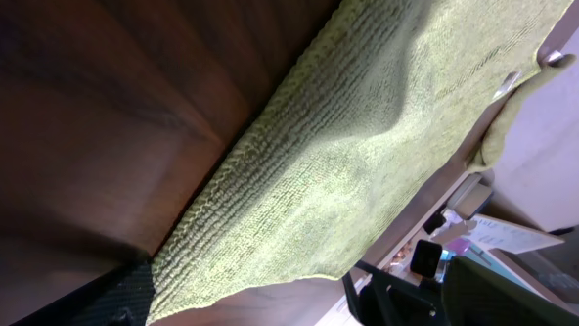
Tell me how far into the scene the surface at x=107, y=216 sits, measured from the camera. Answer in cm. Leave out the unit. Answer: 8.1
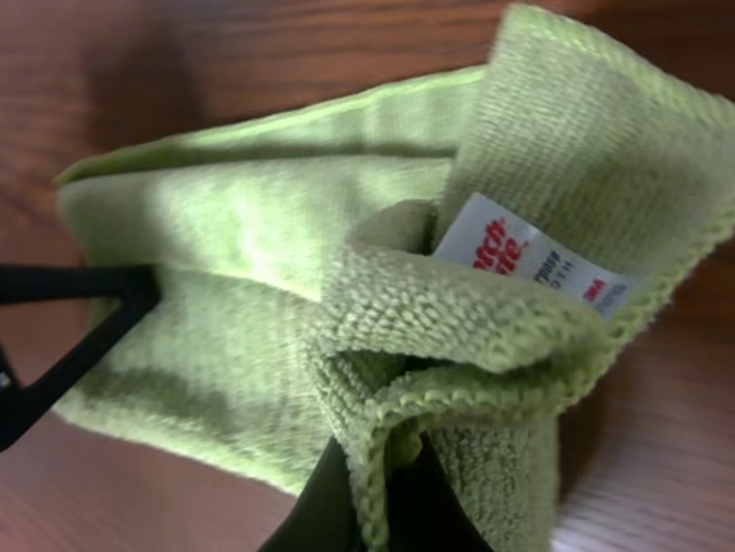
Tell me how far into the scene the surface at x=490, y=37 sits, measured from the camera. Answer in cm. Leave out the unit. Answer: 14.2
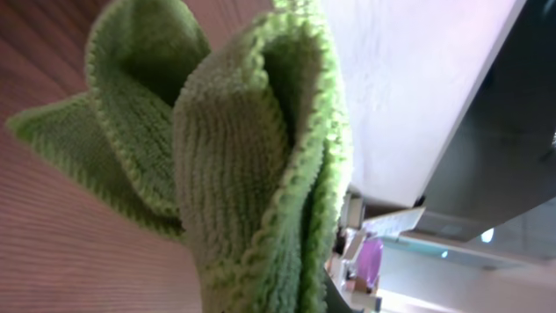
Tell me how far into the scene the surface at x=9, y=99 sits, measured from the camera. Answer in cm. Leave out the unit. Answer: 16.2
